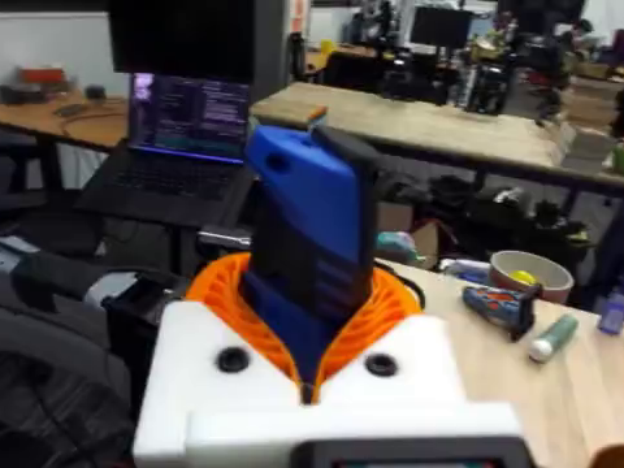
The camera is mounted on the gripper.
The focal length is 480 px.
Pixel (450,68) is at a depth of 4.17m.
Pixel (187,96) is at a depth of 1.14m.
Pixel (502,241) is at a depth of 2.68m.
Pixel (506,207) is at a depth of 2.77m.
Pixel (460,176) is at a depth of 3.61m.
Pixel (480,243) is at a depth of 2.62m.
